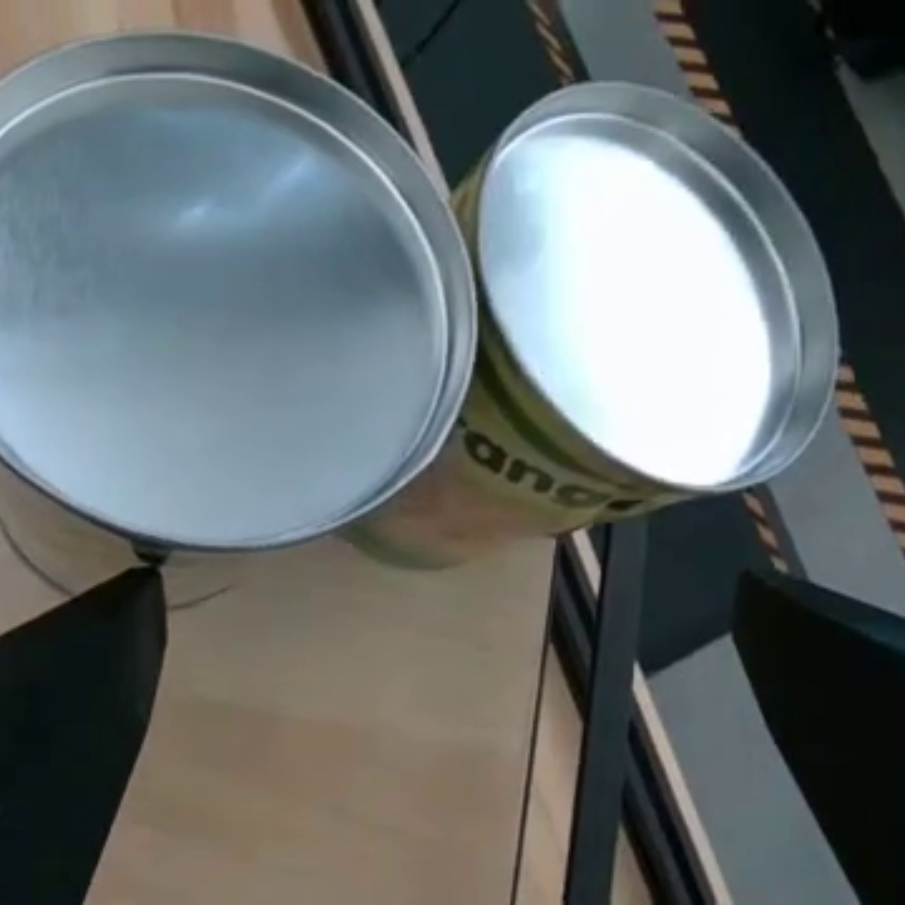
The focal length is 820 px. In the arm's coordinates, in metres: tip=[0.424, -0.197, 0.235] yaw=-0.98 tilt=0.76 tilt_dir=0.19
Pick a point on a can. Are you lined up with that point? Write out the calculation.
Can: at (657, 355)
Spot straight below the gripper: (288, 656)
Offset right in the picture ≈ 0.036 m
Offset up in the picture ≈ 0.041 m
Picture right, in the arm's axes = (cos(yaw), sin(yaw)) = (cos(-0.98), sin(-0.98)) = (0.557, -0.830)
Picture up, in the arm's axes = (-sin(yaw), cos(yaw)) = (0.830, 0.557)
Move = offset right * picture right + offset up * picture up = 0.036 * (0.557, -0.830) + 0.041 * (0.830, 0.557) = (0.054, -0.007) m
Target = tip + move = (0.424, -0.197) + (0.054, -0.007) = (0.478, -0.204) m
Distance to move = sqrt(0.054^2 + (-0.007)^2) = 0.054 m
Lined up (within 0.02 m)? 0.054 >= 0.02, so no
